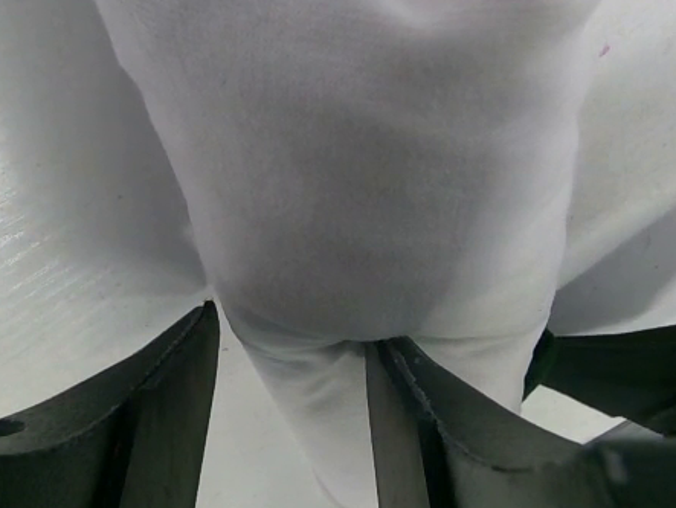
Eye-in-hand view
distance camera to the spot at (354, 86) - 10.2cm
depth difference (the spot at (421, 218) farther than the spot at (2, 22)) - 2.3cm
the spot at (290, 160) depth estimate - 10.9cm
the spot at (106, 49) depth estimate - 10.7cm
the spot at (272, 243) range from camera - 12.0cm
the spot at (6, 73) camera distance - 10.3cm
